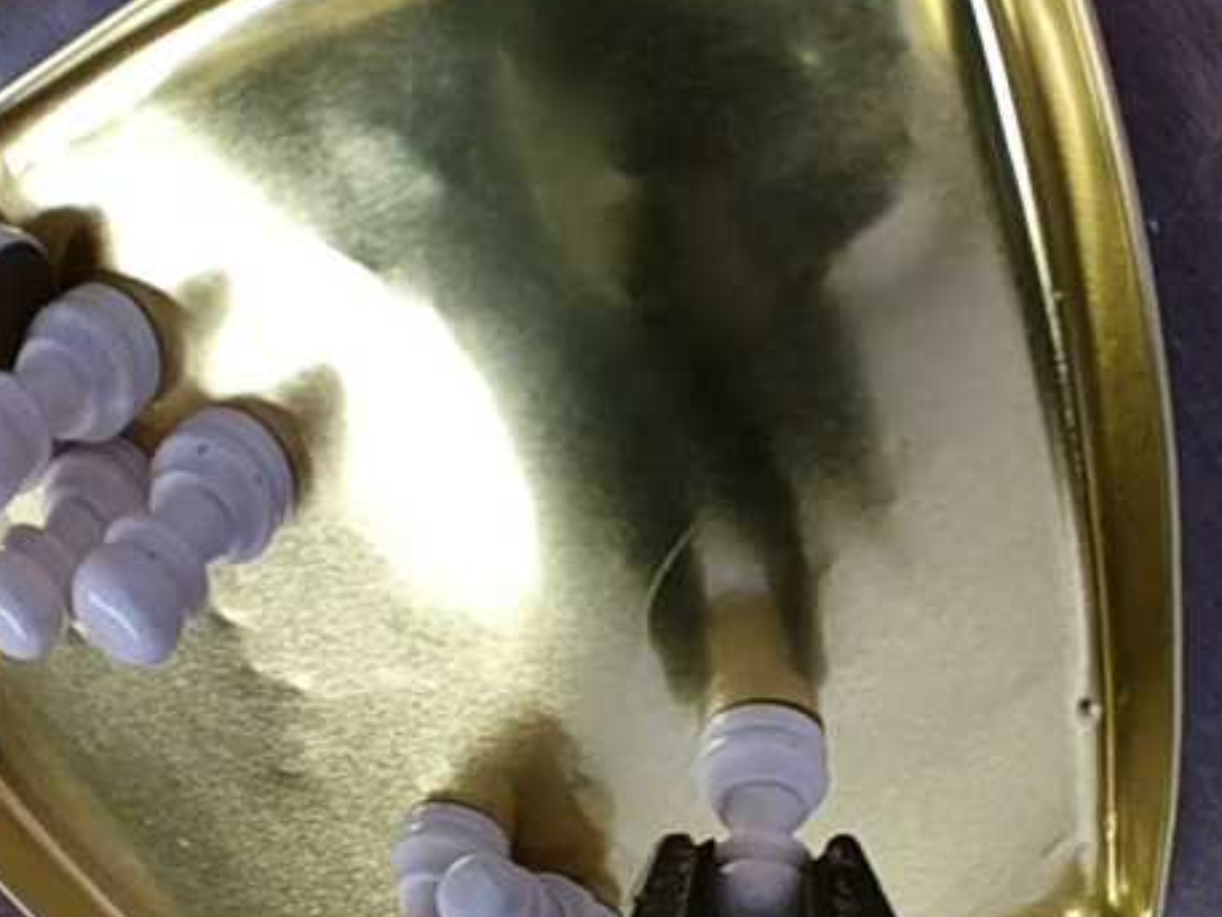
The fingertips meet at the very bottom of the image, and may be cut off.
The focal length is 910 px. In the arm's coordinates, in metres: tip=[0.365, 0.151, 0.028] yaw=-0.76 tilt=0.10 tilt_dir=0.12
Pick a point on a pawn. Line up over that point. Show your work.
Pawn: at (217, 471)
Going straight down, the gripper lands at: (760, 871)
Gap right in the image ≈ -0.052 m
Gap up in the image ≈ 0.049 m
Image right, in the arm's axes = (cos(yaw), sin(yaw)) = (cos(-0.76), sin(-0.76)) = (0.725, -0.689)
Image up, in the arm's axes = (-sin(yaw), cos(yaw)) = (0.689, 0.725)
Move = gap right · image right + gap up · image up = -0.052 · (0.725, -0.689) + 0.049 · (0.689, 0.725) = (-0.004, 0.071) m
New position = tip + move = (0.365, 0.151) + (-0.004, 0.071) = (0.361, 0.222) m
Distance to move = √((-0.004)² + 0.071²) = 0.071 m
Already lined up (within 0.02 m)? 0.071 ≥ 0.02, so no
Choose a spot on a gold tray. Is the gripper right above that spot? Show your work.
Gold tray: at (640, 164)
Going straight down, the gripper lands at: (760, 871)
Gap right in the image ≈ -0.008 m
Gap up in the image ≈ 0.074 m
Image right, in the arm's axes = (cos(yaw), sin(yaw)) = (cos(-0.76), sin(-0.76)) = (0.725, -0.689)
Image up, in the arm's axes = (-sin(yaw), cos(yaw)) = (0.689, 0.725)
Move = gap right · image right + gap up · image up = -0.008 · (0.725, -0.689) + 0.074 · (0.689, 0.725) = (0.045, 0.059) m
New position = tip + move = (0.365, 0.151) + (0.045, 0.059) = (0.410, 0.210) m
Distance to move = √(0.045² + 0.059²) = 0.074 m
Lined up (within 0.02 m)? 0.074 ≥ 0.02, so no
